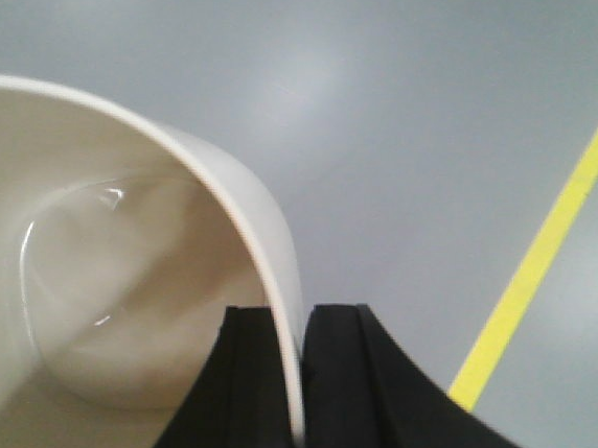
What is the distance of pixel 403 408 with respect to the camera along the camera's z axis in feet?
0.256

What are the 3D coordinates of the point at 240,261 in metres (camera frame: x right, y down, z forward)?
(-0.021, 0.013, 0.185)

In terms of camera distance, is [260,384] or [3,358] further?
[3,358]

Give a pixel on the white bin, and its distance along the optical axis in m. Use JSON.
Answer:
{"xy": [120, 262], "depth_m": 0.189}

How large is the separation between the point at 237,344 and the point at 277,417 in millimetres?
21

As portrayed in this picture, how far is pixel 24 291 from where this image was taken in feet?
0.590

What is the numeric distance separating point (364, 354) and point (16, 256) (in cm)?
13.5

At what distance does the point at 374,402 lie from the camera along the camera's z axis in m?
0.085

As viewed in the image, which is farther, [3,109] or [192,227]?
[192,227]

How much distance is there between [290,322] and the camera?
97 millimetres

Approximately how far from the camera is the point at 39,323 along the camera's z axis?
183 millimetres

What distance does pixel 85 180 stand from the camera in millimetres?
172

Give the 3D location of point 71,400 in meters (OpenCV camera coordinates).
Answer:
(-0.079, 0.061, 0.183)

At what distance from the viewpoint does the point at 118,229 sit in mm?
185

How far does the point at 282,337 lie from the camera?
0.093 meters

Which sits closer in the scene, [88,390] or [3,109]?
[3,109]
